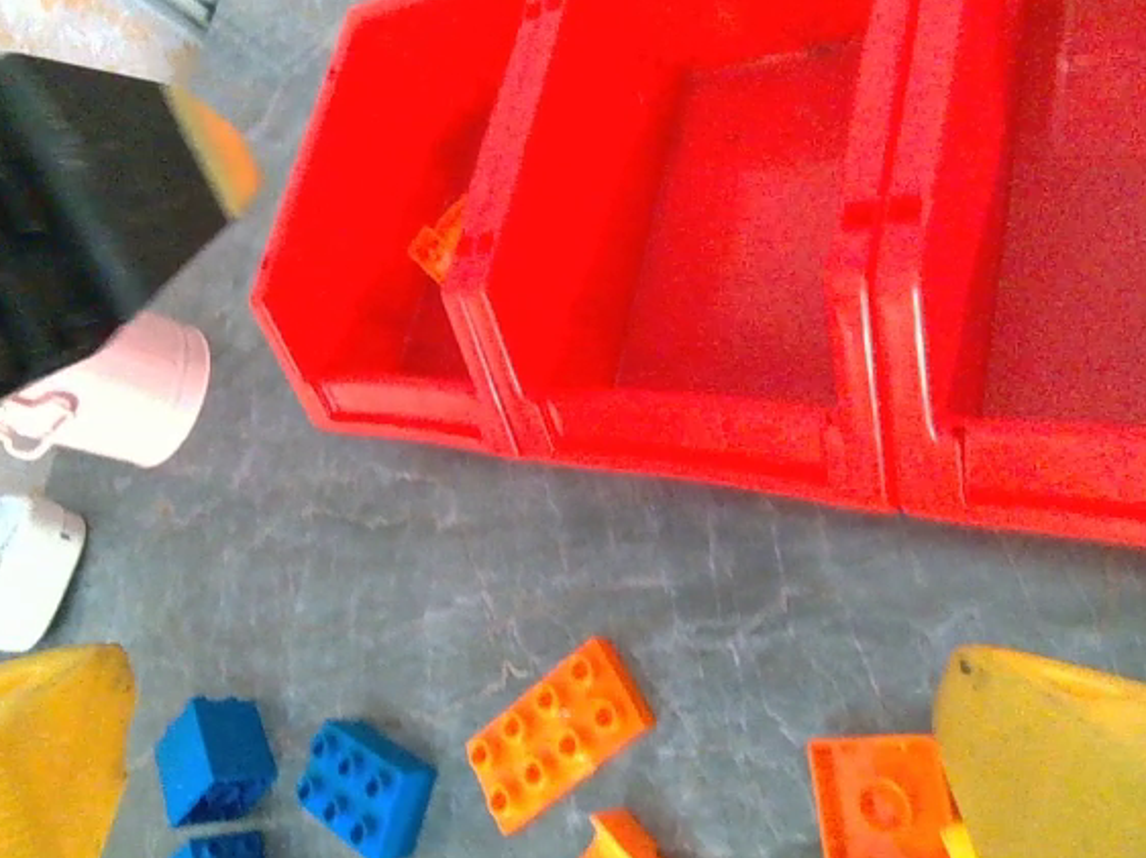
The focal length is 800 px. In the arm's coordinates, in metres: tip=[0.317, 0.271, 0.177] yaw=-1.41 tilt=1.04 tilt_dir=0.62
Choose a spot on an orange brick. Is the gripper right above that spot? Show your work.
Orange brick: pixel (622, 850)
Going straight down, the gripper lands at: (903, 720)
Error right in the picture ≈ -0.076 m
Error up in the picture ≈ -0.033 m
Picture right, in the arm's axes = (cos(yaw), sin(yaw)) = (cos(-1.41), sin(-1.41)) = (0.160, -0.987)
Picture up, in the arm's axes = (-sin(yaw), cos(yaw)) = (0.987, 0.160)
Move = error right · picture right + error up · picture up = -0.076 · (0.160, -0.987) + (-0.033) · (0.987, 0.160) = (-0.045, 0.070) m
Goal = tip + move = (0.317, 0.271) + (-0.045, 0.070) = (0.272, 0.341) m
Distance to move = √((-0.045)² + 0.070²) = 0.083 m
Lined up (within 0.02 m)? 0.083 ≥ 0.02, so no
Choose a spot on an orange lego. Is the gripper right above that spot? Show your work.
Orange lego: pixel (582, 712)
Going straight down, the gripper lands at: (903, 720)
Error right in the picture ≈ -0.094 m
Error up in the picture ≈ 0.004 m
Picture right, in the arm's axes = (cos(yaw), sin(yaw)) = (cos(-1.41), sin(-1.41)) = (0.160, -0.987)
Picture up, in the arm's axes = (-sin(yaw), cos(yaw)) = (0.987, 0.160)
Move = error right · picture right + error up · picture up = -0.094 · (0.160, -0.987) + 0.004 · (0.987, 0.160) = (-0.011, 0.093) m
Goal = tip + move = (0.317, 0.271) + (-0.011, 0.093) = (0.306, 0.364) m
Distance to move = √((-0.011)² + 0.093²) = 0.094 m
Lined up (within 0.02 m)? 0.094 ≥ 0.02, so no
